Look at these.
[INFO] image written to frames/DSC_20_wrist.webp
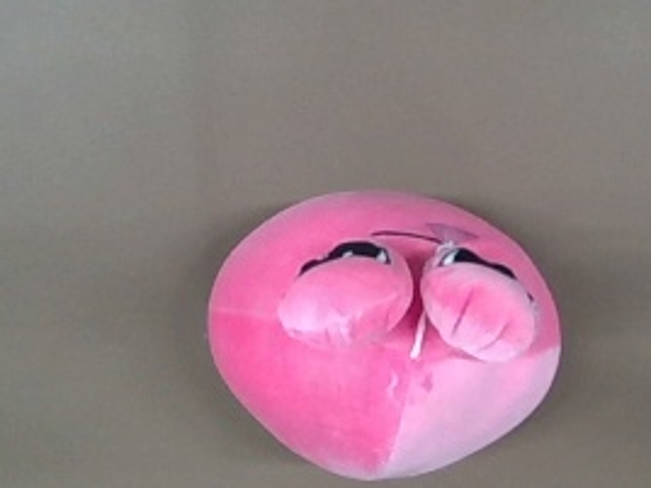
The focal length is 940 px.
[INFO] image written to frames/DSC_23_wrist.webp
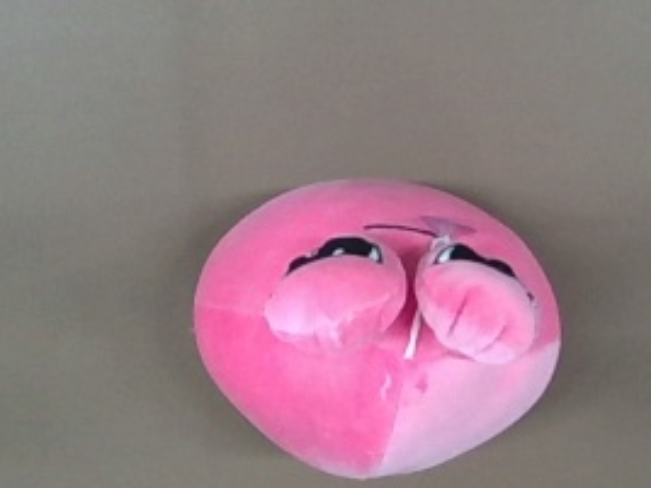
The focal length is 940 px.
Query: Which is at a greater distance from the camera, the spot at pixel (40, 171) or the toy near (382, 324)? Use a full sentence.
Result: Checking the spot at pixel (40, 171) against the toy near (382, 324), the farther from the camera turns out to be the spot at pixel (40, 171).
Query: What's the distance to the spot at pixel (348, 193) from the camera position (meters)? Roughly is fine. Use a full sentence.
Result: The estimated depth of the spot at pixel (348, 193) from the camera is 0.46m.
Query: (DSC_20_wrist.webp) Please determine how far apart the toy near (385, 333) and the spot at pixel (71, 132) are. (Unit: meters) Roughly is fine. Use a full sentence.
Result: The estimated distance from the spot at pixel (71, 132) to the toy near (385, 333) is 0.25m.
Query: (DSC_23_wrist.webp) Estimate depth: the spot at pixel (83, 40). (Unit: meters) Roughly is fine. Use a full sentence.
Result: The spot at pixel (83, 40) sits 0.53m from the camera.
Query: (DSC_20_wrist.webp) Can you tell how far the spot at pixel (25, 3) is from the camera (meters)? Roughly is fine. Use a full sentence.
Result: The spot at pixel (25, 3) is at a depth of 0.55m.
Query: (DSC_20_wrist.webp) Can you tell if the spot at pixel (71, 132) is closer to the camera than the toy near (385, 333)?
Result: no
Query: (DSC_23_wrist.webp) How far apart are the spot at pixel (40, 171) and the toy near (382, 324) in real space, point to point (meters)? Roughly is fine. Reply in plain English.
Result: Straight-line distance, the spot at pixel (40, 171) to the toy near (382, 324): 0.27m.
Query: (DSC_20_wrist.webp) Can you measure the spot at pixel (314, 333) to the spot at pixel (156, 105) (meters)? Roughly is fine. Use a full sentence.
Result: The actual distance between the spot at pixel (314, 333) and the spot at pixel (156, 105) is close to 0.23m.
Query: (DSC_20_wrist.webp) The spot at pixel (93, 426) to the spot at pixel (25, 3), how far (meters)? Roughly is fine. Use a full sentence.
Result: The distance of the spot at pixel (93, 426) from the spot at pixel (25, 3) is about 0.26m.
